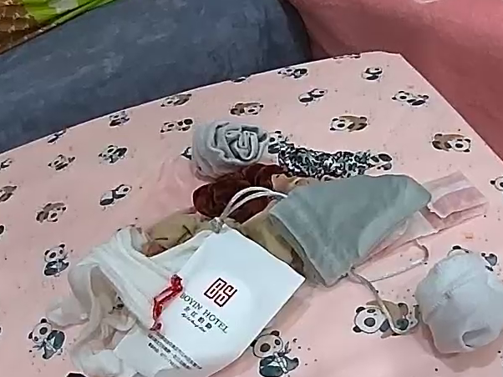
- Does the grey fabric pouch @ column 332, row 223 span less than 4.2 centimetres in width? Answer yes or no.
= no
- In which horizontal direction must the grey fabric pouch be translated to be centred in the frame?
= left
